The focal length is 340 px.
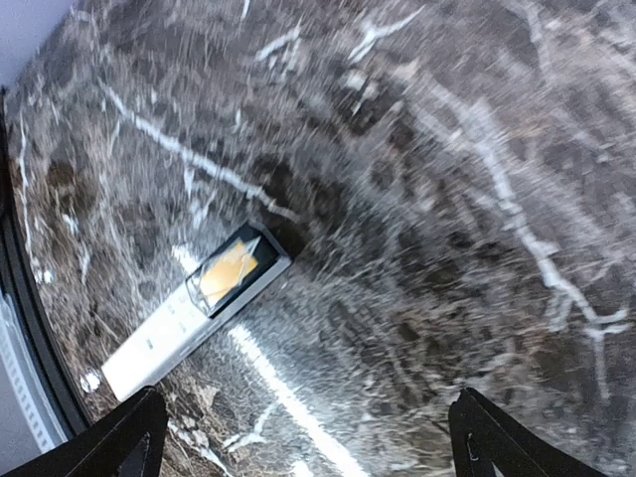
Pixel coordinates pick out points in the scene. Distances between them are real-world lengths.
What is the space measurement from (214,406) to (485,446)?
0.564ft

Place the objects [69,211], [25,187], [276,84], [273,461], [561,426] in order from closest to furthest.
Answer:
[561,426], [273,461], [276,84], [69,211], [25,187]

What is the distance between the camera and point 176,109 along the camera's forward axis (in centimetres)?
24.1

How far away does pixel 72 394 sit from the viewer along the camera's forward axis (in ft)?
0.763

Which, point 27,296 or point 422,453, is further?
point 27,296

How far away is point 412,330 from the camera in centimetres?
17.1

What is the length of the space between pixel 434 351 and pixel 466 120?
133 millimetres

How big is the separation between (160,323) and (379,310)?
12.7cm

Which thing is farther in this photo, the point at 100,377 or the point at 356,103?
the point at 100,377

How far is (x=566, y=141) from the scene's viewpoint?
16.0 centimetres

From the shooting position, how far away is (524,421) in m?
0.145

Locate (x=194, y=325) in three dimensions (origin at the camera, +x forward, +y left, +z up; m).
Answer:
(0.179, 0.064, -0.048)

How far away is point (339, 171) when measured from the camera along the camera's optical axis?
19.6cm

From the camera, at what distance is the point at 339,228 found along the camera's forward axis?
0.626ft

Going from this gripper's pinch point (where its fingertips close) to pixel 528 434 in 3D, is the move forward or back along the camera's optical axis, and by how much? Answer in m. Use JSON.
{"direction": "back", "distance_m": 0.033}

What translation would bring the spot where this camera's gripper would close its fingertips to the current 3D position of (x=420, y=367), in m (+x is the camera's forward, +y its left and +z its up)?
(0.073, -0.060, -0.016)

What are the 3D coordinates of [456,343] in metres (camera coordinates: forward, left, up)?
(0.164, -0.079, -0.055)

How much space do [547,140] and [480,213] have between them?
0.066 metres

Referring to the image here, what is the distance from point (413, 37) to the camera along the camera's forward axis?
0.644 ft

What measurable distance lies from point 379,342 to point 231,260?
9.1cm

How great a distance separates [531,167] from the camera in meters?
0.165

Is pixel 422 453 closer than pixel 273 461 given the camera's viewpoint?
Yes

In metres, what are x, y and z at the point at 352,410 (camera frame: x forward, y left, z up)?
(0.173, -0.024, -0.095)

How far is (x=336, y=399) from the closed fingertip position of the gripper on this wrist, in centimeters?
9.2

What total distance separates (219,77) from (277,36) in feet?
0.179

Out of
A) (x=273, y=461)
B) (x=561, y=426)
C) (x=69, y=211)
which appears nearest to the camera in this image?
(x=561, y=426)

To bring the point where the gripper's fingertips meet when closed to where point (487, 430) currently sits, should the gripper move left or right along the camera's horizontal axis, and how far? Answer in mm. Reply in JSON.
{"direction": "right", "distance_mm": 46}
